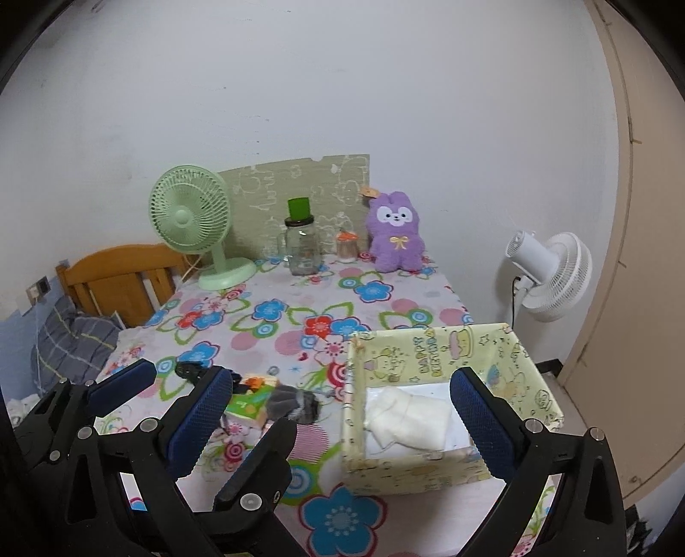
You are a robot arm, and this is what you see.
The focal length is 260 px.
(1) Tell me the distance from the viewpoint to the spot at (241, 160). Give it in millimeters.
Solution: About 635 mm from the camera.
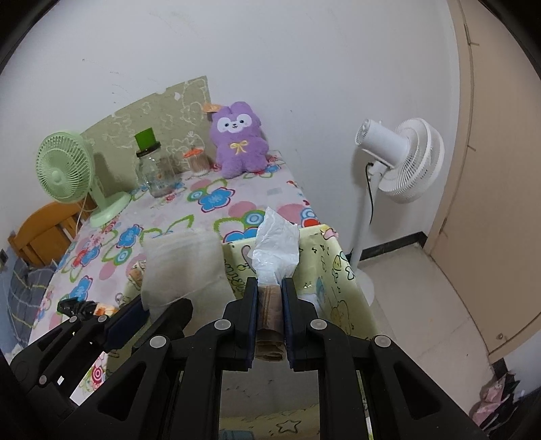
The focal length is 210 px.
(2) Tell me the distance from the viewpoint to the spot at (122, 155). Give it in millimeters.
Solution: About 533 mm from the camera.
